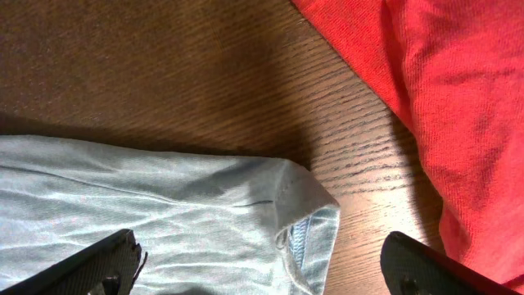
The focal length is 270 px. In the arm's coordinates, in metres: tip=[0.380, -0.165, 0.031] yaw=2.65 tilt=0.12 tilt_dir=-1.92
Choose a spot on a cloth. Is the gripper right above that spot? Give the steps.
Cloth: pixel (230, 216)
Going straight down, the gripper lands at: (261, 193)
Gap right in the picture ≈ -0.016 m
Gap up in the picture ≈ -0.014 m
Picture right, in the arm's axes = (cos(yaw), sin(yaw)) = (cos(2.65), sin(2.65)) = (-0.882, 0.472)
Picture up, in the arm's axes = (-sin(yaw), cos(yaw)) = (-0.472, -0.882)
Move = gap right * picture right + gap up * picture up = -0.016 * (-0.882, 0.472) + (-0.014) * (-0.472, -0.882) = (0.021, 0.005) m
Goal = tip + move = (0.380, -0.165) + (0.021, 0.005) = (0.401, -0.160) m
Distance to move = sqrt(0.021^2 + 0.005^2) = 0.022 m
Lined up (within 0.02 m)? 0.022 >= 0.02, so no
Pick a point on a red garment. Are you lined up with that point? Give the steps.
Red garment: pixel (434, 52)
Going straight down, the gripper lands at: (261, 193)
Gap right in the picture ≈ 0.061 m
Gap up in the picture ≈ 0.066 m
Picture right, in the arm's axes = (cos(yaw), sin(yaw)) = (cos(2.65), sin(2.65)) = (-0.882, 0.472)
Picture up, in the arm's axes = (-sin(yaw), cos(yaw)) = (-0.472, -0.882)
Move = gap right * picture right + gap up * picture up = 0.061 * (-0.882, 0.472) + 0.066 * (-0.472, -0.882) = (-0.085, -0.029) m
Goal = tip + move = (0.380, -0.165) + (-0.085, -0.029) = (0.295, -0.194) m
Distance to move = sqrt((-0.085)^2 + (-0.029)^2) = 0.090 m
Lined up (within 0.02 m)? 0.090 >= 0.02, so no
